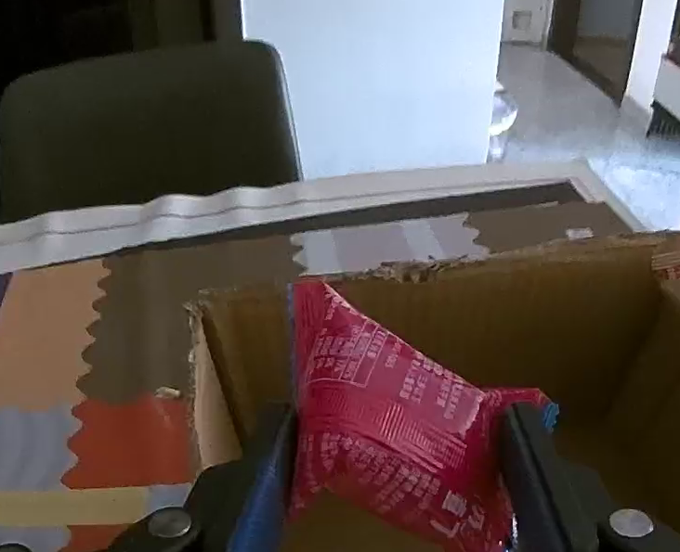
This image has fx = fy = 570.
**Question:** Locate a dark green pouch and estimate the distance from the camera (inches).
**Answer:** I don't see the dark green pouch anywhere in the frame.

**Question:** Please estimate how far the spot at pixel (172, 10) lies from the spot at pixel (374, 373). A rough figure will do.
**Answer:** 57 inches.

**Question:** I want to know how far the spot at pixel (4, 194) is from the camera. A rough figure will do.
**Answer:** 24 inches.

**Question:** Find a pink snack packet and give the pixel.
**Answer:** (395, 411)

